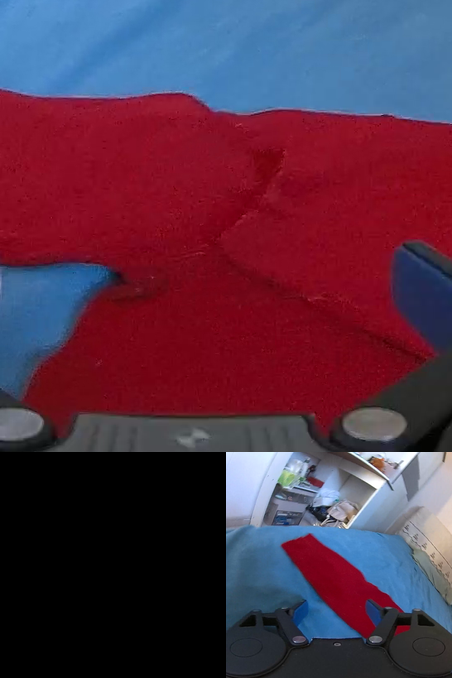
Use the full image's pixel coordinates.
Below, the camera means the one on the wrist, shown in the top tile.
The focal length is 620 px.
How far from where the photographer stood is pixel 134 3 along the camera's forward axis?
437 millimetres

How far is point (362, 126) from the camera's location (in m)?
0.32

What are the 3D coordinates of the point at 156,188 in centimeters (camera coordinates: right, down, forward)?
(-3.0, -1.6, 27.0)

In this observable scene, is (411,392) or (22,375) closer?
(411,392)

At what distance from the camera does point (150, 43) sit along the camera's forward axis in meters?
0.39

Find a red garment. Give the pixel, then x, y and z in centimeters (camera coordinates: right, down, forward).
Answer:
[183, 171], at (-1.9, -2.5, 28.1)

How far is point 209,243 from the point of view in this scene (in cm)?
24.7

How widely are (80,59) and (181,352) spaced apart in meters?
0.23

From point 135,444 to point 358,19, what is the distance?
1.397ft

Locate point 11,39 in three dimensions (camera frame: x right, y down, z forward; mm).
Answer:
(-144, -122, 382)

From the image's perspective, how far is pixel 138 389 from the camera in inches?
7.63

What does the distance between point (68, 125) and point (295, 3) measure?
0.24 metres

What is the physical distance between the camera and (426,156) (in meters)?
0.30

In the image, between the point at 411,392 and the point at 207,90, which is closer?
the point at 411,392

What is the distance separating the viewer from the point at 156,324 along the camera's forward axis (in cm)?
21.6

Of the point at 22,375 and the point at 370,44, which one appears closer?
the point at 22,375

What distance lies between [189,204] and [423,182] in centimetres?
11.3

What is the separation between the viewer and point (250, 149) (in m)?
0.30
